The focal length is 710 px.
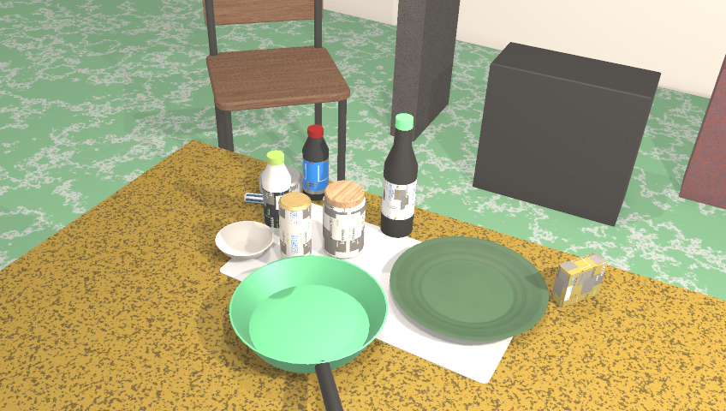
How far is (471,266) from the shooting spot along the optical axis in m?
1.225

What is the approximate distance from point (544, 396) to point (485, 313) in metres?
0.173

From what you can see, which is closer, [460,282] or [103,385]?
[103,385]

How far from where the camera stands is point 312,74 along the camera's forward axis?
2.405 metres

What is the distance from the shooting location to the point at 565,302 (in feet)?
3.771

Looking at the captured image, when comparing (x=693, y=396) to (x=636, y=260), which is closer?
(x=693, y=396)

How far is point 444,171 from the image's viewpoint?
9.168 ft

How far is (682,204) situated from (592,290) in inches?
67.26

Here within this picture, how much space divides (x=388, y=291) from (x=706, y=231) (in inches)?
70.67

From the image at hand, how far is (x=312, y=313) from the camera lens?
3.657ft

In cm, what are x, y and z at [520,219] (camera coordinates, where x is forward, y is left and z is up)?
(254.1, -56.5, -5.1)

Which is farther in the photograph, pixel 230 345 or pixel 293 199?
pixel 293 199

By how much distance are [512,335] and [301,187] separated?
533mm

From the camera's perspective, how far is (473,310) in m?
1.134

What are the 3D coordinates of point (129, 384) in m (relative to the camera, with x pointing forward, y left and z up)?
(0.992, 0.328, -0.252)

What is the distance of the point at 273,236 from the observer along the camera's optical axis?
1.237m

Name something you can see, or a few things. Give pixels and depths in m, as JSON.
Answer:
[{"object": "pan", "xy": [309, 316], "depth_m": 1.110}, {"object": "can", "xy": [294, 224], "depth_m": 1.142}, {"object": "plate", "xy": [469, 288], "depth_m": 1.176}, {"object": "bottle", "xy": [274, 188], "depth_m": 1.232}]

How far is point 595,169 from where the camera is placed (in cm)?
244.0
